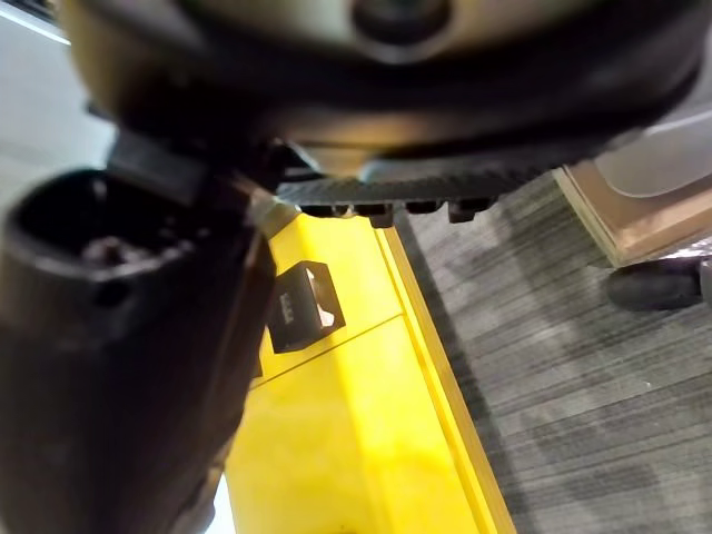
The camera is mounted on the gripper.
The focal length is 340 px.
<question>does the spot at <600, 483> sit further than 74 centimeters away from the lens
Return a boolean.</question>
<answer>False</answer>
